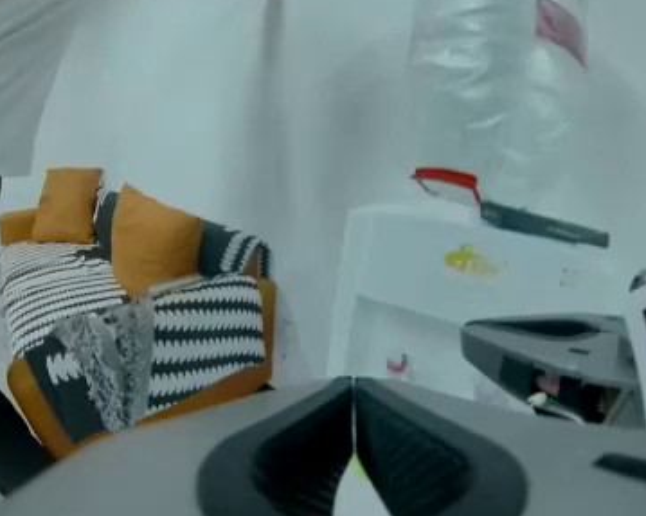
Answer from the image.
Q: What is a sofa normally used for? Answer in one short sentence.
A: A sofa is normally used for sitting or lounging on.
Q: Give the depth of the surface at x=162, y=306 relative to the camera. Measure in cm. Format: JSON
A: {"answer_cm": 54.5}
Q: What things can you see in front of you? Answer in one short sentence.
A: I can see a sofa with cushions and patterned throws, a white dispenser-like unit with a large clear bottle on top, and dark gripper fingers.
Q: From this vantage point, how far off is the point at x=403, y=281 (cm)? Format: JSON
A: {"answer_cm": 28.3}
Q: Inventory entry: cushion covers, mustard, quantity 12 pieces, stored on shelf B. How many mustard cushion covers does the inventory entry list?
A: 12 pieces
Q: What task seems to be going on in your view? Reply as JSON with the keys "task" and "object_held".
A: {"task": "unclear", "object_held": null}
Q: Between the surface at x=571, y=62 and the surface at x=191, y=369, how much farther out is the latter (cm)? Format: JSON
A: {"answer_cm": 37.0}
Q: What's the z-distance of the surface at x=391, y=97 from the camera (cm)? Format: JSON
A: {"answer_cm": 53.8}
